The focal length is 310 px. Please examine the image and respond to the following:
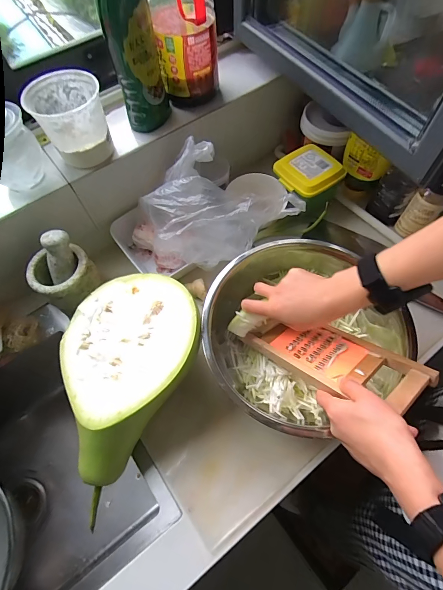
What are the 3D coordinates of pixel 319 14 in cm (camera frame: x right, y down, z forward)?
(19.1, -54.5, 60.9)

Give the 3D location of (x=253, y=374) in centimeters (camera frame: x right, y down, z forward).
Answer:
(5.1, 12.7, 50.2)

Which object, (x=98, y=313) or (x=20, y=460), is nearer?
(x=98, y=313)

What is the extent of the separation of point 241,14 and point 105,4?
0.311 m

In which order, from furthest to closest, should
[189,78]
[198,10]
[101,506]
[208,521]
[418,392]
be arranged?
[101,506], [189,78], [198,10], [208,521], [418,392]

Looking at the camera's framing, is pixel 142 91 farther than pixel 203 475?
Yes

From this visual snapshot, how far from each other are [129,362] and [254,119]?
59.9cm

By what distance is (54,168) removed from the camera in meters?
0.549

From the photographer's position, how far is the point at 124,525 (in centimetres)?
61.7

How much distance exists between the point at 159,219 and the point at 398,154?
37.7 centimetres

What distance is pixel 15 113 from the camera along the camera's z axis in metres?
0.474

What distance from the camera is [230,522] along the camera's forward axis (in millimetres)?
437

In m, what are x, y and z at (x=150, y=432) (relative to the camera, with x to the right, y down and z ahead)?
(-0.114, 0.219, 0.499)

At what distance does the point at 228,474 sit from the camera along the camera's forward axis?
0.477m

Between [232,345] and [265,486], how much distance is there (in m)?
0.218

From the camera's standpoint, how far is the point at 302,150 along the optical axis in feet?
2.126

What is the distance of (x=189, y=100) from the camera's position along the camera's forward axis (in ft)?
2.012

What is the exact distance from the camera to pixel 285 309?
0.429m

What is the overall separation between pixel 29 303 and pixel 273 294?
49.6 cm

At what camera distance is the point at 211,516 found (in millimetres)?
443

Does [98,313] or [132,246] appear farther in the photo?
[132,246]

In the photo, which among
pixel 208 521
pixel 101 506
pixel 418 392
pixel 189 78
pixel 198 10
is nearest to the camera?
pixel 418 392

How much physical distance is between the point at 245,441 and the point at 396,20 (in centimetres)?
91.5
